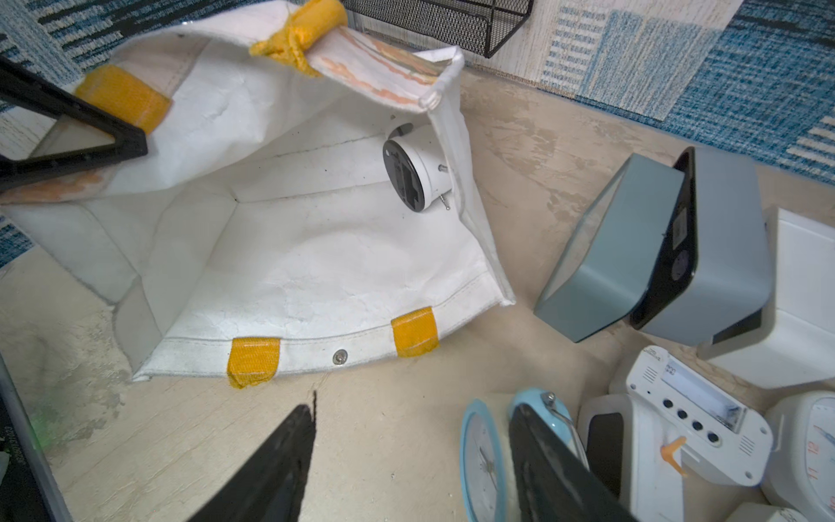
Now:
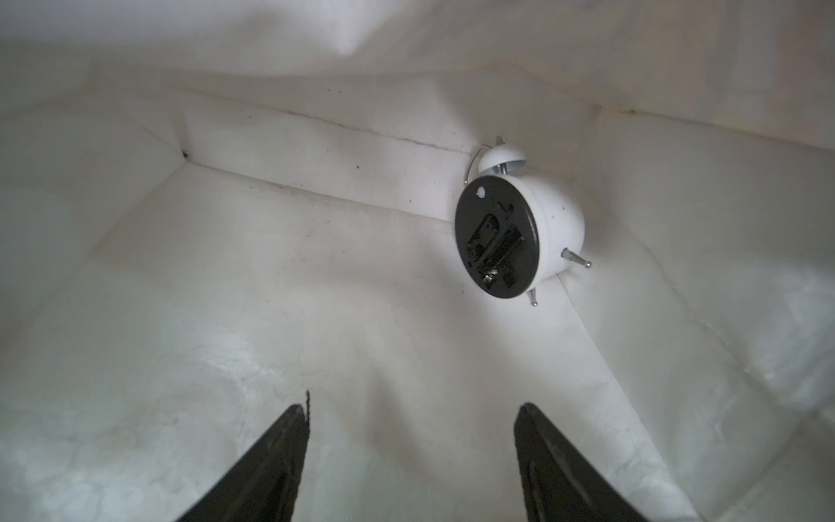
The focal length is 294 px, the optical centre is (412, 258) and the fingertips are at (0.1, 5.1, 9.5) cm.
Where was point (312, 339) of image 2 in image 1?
[315, 262]
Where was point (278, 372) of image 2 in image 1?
[299, 280]
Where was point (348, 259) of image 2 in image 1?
[331, 222]
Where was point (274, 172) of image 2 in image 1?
[281, 192]
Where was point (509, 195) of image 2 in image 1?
[395, 147]
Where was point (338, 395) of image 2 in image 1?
[331, 282]
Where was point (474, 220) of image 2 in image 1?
[393, 172]
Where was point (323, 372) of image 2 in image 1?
[322, 275]
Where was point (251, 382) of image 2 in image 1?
[287, 286]
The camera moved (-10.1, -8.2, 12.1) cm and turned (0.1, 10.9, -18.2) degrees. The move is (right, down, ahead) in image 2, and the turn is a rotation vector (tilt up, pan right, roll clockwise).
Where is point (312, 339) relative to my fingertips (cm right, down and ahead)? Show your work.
Match in image 1: (315, 262)
Lens distortion: small
Corrected for the turn = (315, 262) rotated by (-0.1, -10.9, 18.2) degrees = (253, 220)
Disparity in y = 220 - 339 = -119 px
Pixels from centre = 220 - 258 = -38 px
Depth = (focal length * move down - pixels from centre * move ahead) / disparity = (294 * (-8.2) - (-38) * 12.1) / (-119) = (-2410.8 - (-459.8)) / (-119) = -1951 / (-119) = 16.4 cm
Right of the camera ~ -5.6 cm
Down from the camera ~ 4.2 cm
From the fingertips = (right, down, depth) - fingertips = (-5.6, 4.2, 16.4) - (0.1, 5.1, 9.5) = (-5.7, -0.9, 6.9) cm
Between the fingers? no
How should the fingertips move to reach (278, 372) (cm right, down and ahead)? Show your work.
Match in image 1: (299, 280)
Lens distortion: small
Corrected for the turn = (299, 280) rotated by (-0.1, -10.9, 18.2) degrees = (228, 233)
Disparity in y = 233 - 372 = -139 px
Pixels from centre = 233 - 258 = -25 px
Depth = (focal length * move down - pixels from centre * move ahead) / disparity = (294 * (-8.2) - (-25) * 12.1) / (-139) = (-2410.8 - (-302.5)) / (-139) = -2108.3 / (-139) = 15.2 cm
Right of the camera ~ -7.0 cm
Down from the camera ~ 5.5 cm
From the fingertips = (right, down, depth) - fingertips = (-7.0, 5.5, 15.2) - (0.1, 5.1, 9.5) = (-7.1, 0.4, 5.7) cm
Between the fingers? no
